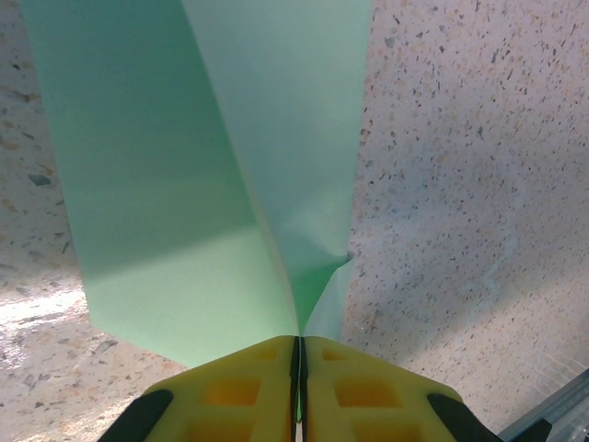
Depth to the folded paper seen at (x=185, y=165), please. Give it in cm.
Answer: 10.3 cm
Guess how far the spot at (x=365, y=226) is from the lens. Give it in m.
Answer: 0.151 m
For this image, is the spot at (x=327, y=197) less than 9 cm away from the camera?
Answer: no
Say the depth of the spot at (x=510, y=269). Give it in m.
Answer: 0.235 m
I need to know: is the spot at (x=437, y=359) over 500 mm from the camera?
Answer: no
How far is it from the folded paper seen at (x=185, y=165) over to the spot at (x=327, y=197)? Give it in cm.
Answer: 5.4 cm
